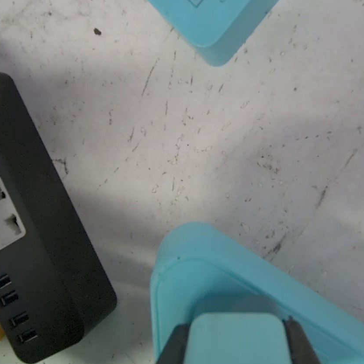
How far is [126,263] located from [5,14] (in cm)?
16.4

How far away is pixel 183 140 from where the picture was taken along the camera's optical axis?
0.572 ft

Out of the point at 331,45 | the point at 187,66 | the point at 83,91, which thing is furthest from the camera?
the point at 83,91

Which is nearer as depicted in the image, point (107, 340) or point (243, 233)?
point (243, 233)

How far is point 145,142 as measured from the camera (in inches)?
7.18

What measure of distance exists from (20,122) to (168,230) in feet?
0.352

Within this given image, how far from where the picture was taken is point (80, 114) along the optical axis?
0.194 meters

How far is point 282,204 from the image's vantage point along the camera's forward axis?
16.0 cm

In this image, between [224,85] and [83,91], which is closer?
[224,85]

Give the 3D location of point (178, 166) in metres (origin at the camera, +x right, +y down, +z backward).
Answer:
(-0.001, -0.009, -0.177)

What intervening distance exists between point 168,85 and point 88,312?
12.8cm

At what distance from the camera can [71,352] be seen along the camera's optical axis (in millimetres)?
216

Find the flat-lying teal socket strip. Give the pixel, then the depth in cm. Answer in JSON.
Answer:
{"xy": [342, 346], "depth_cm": 9.7}

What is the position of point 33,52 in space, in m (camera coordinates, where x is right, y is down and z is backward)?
(-0.090, -0.076, -0.200)

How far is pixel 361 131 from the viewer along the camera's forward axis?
14.2cm

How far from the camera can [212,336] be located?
0.076 m

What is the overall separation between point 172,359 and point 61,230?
0.416ft

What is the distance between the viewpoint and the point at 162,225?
18.5cm
